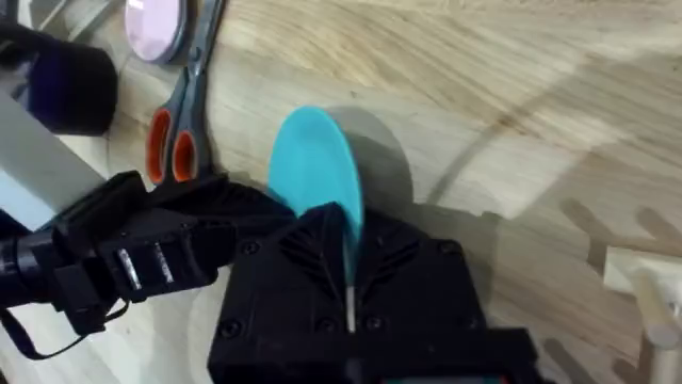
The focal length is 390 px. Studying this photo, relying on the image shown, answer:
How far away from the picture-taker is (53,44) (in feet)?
1.174

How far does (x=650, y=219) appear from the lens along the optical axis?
0.162m

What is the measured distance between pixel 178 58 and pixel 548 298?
1.067 feet

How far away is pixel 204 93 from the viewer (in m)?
0.315

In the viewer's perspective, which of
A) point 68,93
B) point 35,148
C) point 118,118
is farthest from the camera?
point 118,118

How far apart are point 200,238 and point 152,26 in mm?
222

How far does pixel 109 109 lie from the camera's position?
39.2 cm

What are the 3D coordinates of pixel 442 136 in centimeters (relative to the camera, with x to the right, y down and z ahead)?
(5.2, -2.7, 20.9)

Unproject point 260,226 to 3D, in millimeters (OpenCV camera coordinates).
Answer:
(-51, 24, 234)

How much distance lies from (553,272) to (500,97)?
0.087 metres

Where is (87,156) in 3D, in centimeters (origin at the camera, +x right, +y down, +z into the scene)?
(-28.8, -3.4, 43.5)

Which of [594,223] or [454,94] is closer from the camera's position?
[594,223]

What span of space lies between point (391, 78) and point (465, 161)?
0.064 meters

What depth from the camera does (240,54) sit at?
29.2 centimetres

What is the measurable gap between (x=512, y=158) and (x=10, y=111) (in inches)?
10.87

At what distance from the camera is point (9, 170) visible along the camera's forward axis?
20.1 cm

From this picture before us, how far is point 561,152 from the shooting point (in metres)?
0.179

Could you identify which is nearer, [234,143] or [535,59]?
[535,59]

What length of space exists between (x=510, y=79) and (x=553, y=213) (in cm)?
6.7

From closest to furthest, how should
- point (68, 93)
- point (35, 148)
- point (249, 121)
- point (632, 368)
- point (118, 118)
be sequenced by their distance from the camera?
point (632, 368) → point (35, 148) → point (249, 121) → point (68, 93) → point (118, 118)

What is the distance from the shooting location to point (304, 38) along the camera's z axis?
258mm

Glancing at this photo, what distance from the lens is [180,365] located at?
0.354 meters

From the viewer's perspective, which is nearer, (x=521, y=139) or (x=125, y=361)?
(x=521, y=139)
